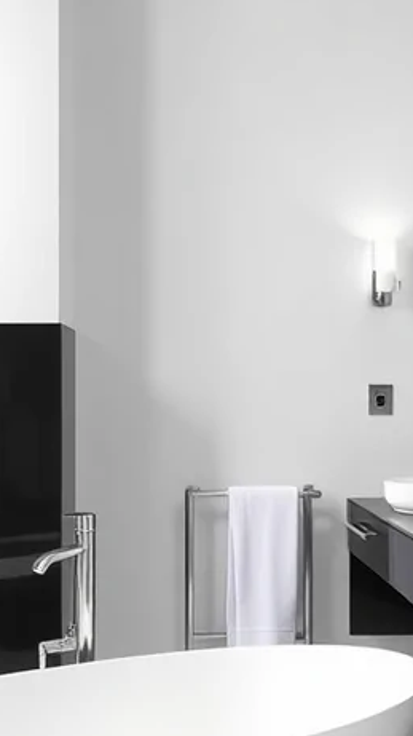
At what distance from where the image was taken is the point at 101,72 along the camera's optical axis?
3934 millimetres

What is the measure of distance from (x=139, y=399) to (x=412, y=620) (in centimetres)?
117

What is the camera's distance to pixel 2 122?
3.53 metres

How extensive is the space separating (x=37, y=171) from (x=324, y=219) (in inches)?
38.8

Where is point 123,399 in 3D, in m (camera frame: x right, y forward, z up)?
(-0.28, 3.88, -0.11)

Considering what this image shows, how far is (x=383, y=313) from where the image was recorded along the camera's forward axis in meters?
3.90

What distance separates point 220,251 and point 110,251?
0.37 metres

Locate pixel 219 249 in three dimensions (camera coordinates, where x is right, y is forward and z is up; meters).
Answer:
(0.04, 3.90, 0.39)

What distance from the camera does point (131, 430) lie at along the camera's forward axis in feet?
12.7

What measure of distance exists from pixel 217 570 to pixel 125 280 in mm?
1027

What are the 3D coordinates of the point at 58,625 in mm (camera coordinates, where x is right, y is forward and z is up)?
(-451, 3477, -783)

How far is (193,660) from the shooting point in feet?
8.84

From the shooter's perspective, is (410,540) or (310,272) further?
(310,272)

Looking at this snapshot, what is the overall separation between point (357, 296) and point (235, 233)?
1.53ft

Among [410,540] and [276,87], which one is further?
[276,87]

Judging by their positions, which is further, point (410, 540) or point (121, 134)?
point (121, 134)

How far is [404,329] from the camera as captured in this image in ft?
12.8

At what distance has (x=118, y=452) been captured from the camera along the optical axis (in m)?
3.87

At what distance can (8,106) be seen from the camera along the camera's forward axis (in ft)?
11.6

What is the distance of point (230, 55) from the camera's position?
3928mm

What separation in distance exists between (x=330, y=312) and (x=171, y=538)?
0.94m
